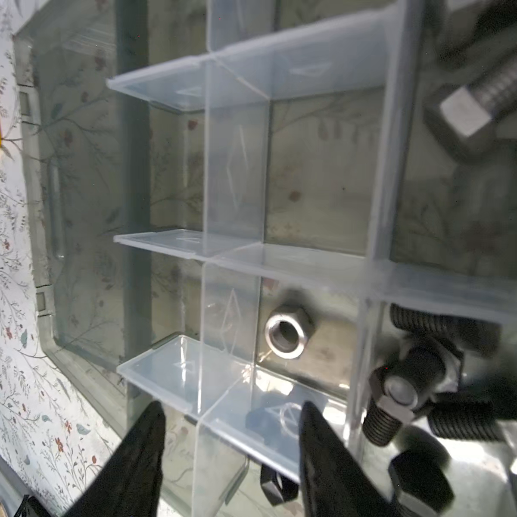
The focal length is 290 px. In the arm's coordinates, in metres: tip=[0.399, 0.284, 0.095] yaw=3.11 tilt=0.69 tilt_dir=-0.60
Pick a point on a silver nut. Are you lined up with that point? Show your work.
Silver nut: at (290, 335)
Going straight down, the gripper lands at: (303, 342)
Offset right in the image ≈ -0.010 m
Offset up in the image ≈ 0.000 m
Image right, in the arm's axes = (cos(yaw), sin(yaw)) = (cos(3.11), sin(3.11)) = (-1.000, 0.032)
Image up, in the arm's axes = (-sin(yaw), cos(yaw)) = (-0.032, -1.000)
Move = offset right × image right + offset up × image up = -0.010 × (-1.000, 0.032) + 0.000 × (-0.032, -1.000) = (0.010, 0.000) m
New position = tip + move = (0.399, 0.284) + (0.010, 0.000) = (0.409, 0.284) m
Length of the move = √(0.010² + 0.000²) = 0.010 m
Lined up (within 0.02 m)? 0.010 < 0.02, so yes
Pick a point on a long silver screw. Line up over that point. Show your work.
Long silver screw: at (504, 85)
Going straight down, the gripper lands at: (303, 342)
Offset right in the image ≈ 0.068 m
Offset up in the image ≈ 0.101 m
Image right, in the arm's axes = (cos(yaw), sin(yaw)) = (cos(3.11), sin(3.11)) = (-1.000, 0.032)
Image up, in the arm's axes = (-sin(yaw), cos(yaw)) = (-0.032, -1.000)
Move = offset right × image right + offset up × image up = 0.068 × (-1.000, 0.032) + 0.101 × (-0.032, -1.000) = (-0.071, -0.099) m
New position = tip + move = (0.399, 0.284) + (-0.071, -0.099) = (0.328, 0.185) m
Length of the move = √((-0.071)² + (-0.099)²) = 0.122 m
Lined up before the move (within 0.02 m)? 0.122 ≥ 0.02, so no
